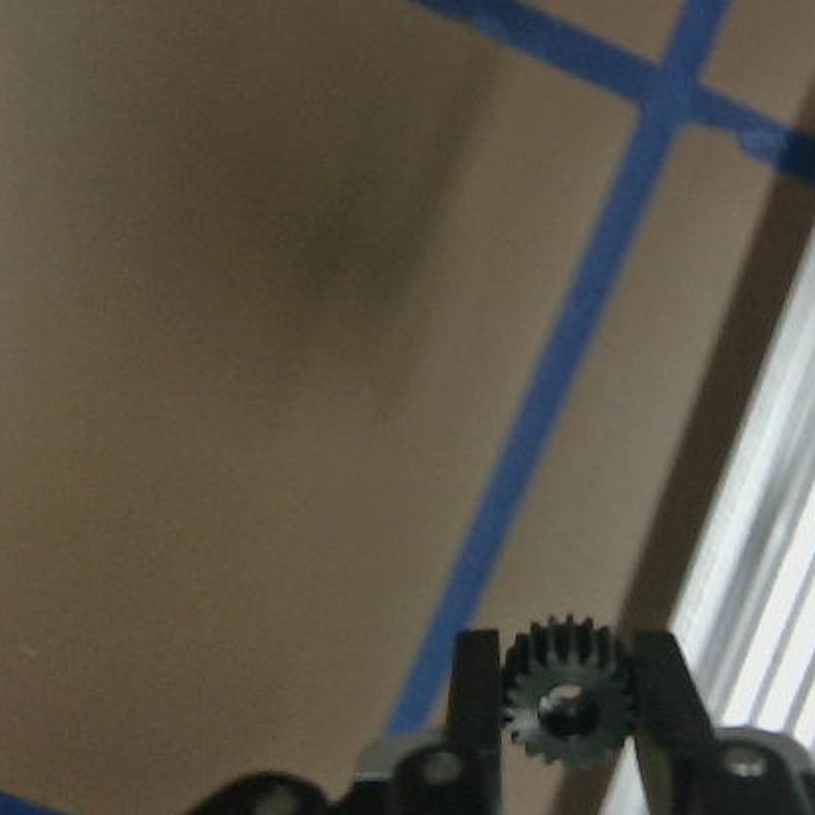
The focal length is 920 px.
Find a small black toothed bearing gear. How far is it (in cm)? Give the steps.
Position in the image: (566, 671)
Edges: (569, 617), (569, 766)
Apparent span = 766 - 617 = 149 px
Real span ~ 2.1 cm
Depth = focal length * real span / apparent span = 920 * 2.1 / 149 = 13.0 cm
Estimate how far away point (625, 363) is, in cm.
22.9
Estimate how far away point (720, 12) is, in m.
0.212
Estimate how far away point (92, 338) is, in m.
0.226
